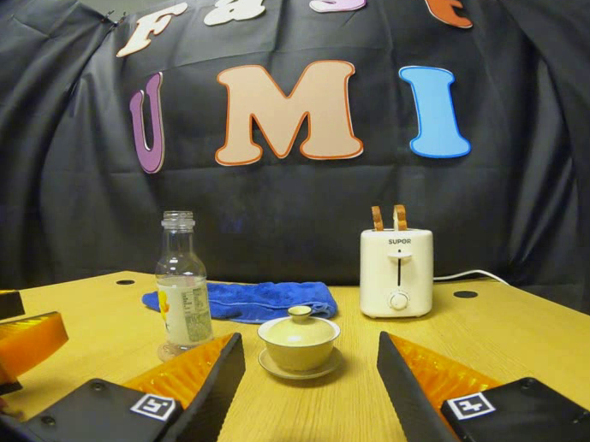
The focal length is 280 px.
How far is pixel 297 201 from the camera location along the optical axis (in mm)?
695

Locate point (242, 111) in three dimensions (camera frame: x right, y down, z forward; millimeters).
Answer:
(-145, -332, 675)

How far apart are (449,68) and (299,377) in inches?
36.06

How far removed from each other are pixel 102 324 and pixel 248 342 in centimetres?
27.5

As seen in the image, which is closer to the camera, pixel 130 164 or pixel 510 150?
pixel 510 150

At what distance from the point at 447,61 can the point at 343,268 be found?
2.549 feet

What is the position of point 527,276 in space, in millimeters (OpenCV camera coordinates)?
(675, 189, 573)

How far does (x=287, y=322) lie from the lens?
28.8 centimetres

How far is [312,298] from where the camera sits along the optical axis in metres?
0.51

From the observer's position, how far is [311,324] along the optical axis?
0.932 feet

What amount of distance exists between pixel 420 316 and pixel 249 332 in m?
0.30

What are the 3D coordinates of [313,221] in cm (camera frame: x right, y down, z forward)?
(4.8, 0.3, 69.7)

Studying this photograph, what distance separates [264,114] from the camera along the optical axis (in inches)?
26.37

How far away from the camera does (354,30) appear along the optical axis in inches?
25.68

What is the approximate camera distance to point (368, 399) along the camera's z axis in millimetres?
213

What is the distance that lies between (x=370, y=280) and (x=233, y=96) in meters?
0.64

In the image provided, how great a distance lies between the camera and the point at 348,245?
0.69m

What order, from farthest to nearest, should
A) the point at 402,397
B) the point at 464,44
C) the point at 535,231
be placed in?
the point at 464,44 > the point at 535,231 > the point at 402,397

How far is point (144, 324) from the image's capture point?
1.306ft

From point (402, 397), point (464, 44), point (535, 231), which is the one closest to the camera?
point (402, 397)

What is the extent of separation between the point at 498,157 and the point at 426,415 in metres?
0.77

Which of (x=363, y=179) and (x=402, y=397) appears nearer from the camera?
(x=402, y=397)

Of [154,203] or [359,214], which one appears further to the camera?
[154,203]
